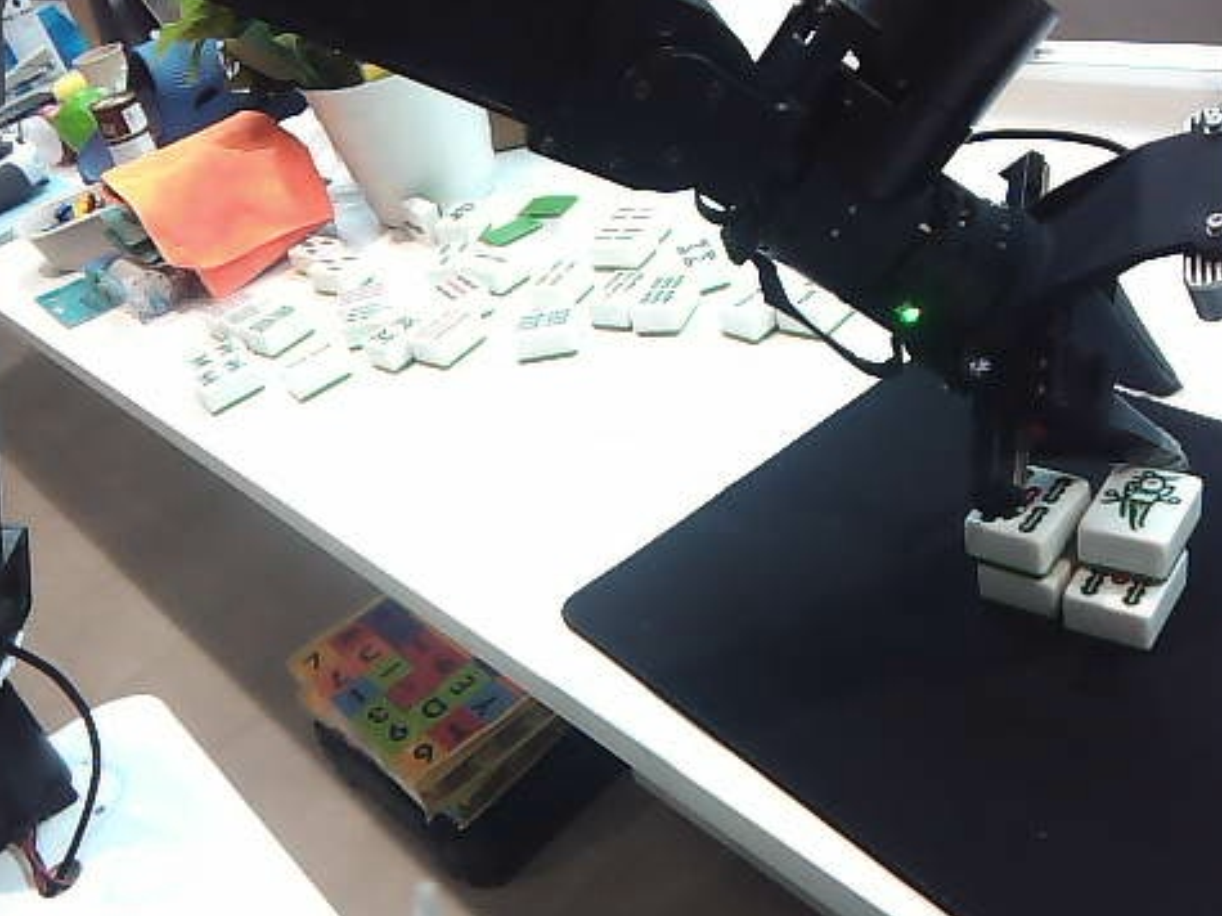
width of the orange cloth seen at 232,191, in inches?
6.3 inches.
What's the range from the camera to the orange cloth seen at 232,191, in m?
1.014 metres.
